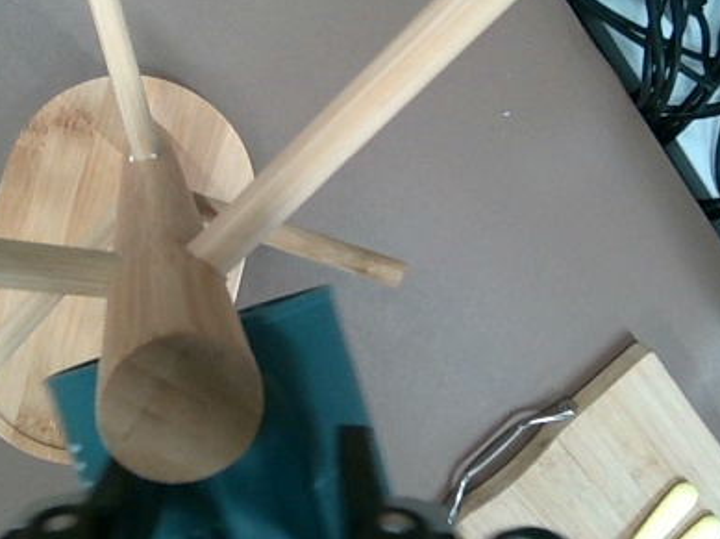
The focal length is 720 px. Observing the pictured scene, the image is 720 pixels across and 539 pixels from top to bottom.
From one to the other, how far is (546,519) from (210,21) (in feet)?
1.264

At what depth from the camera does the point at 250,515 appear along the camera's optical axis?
0.145 m

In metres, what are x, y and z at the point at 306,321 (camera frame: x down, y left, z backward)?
(0.012, 0.013, -0.167)

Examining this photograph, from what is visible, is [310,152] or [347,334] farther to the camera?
[347,334]

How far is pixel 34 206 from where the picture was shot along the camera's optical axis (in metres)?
0.350

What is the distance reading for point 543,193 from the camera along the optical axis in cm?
44.7

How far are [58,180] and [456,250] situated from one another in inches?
9.12

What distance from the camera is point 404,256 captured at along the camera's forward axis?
432 mm

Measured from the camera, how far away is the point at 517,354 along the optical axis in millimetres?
477

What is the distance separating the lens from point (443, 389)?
0.468 metres

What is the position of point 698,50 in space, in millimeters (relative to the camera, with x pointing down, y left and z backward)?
(-134, -205, -448)

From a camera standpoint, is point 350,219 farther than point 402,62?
Yes

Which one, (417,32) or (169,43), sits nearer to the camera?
(417,32)

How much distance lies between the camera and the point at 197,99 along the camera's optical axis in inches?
13.97

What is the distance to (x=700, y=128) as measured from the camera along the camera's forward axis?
47.8 cm

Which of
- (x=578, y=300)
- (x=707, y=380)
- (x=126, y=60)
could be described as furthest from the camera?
(x=707, y=380)

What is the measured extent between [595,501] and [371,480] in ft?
1.380

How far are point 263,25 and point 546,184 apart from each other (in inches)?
7.75

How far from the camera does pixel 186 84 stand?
1.189 feet

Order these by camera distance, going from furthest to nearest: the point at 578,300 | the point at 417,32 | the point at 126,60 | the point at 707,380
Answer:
the point at 707,380 → the point at 578,300 → the point at 126,60 → the point at 417,32

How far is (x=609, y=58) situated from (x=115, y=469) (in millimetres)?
395

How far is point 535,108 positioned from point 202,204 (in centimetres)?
25.3

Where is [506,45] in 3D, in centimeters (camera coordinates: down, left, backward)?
(-12.8, -8.3, -41.1)
